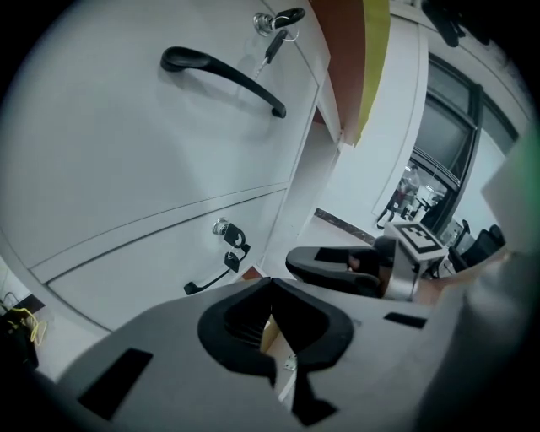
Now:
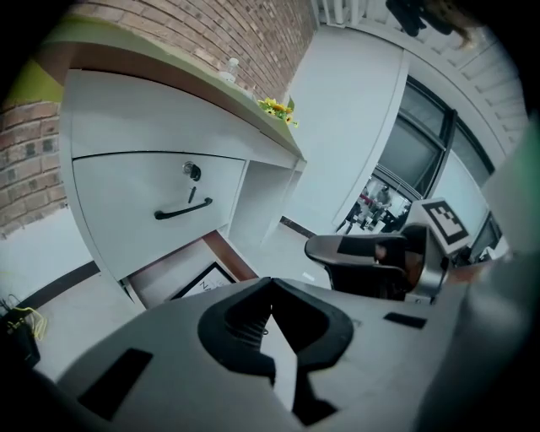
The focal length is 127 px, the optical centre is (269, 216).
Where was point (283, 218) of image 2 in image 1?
[317, 210]
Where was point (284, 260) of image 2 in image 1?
hidden
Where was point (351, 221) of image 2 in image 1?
[392, 210]
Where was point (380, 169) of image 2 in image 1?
[417, 152]
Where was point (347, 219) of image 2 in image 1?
[387, 208]
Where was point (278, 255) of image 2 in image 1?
hidden
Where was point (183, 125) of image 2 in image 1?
out of view
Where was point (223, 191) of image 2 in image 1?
[294, 118]
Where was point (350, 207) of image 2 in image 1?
[390, 195]
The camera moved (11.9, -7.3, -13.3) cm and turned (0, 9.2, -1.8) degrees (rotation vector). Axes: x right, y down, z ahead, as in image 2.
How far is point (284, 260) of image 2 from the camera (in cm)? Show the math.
Same point in image 1: hidden, so can't triangulate
Depth ≈ 100.8 cm
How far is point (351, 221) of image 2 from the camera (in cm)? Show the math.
Same point in image 1: (392, 210)
Lens distortion: too large to triangulate
Depth ≈ 129.6 cm
